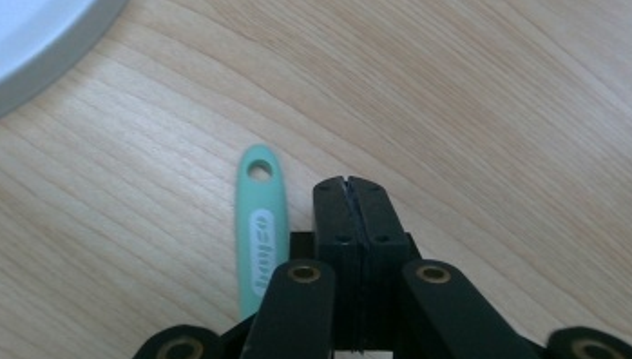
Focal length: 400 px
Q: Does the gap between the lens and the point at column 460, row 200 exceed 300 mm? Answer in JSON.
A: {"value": false}
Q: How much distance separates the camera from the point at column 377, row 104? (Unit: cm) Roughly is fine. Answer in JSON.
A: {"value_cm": 14}
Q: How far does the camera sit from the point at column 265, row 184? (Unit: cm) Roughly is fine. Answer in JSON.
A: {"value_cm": 12}
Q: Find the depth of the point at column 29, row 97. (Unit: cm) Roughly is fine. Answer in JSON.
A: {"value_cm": 12}
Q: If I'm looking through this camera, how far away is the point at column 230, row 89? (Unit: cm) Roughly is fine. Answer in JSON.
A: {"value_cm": 13}
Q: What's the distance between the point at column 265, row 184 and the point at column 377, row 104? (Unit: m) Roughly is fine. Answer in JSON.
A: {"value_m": 0.05}
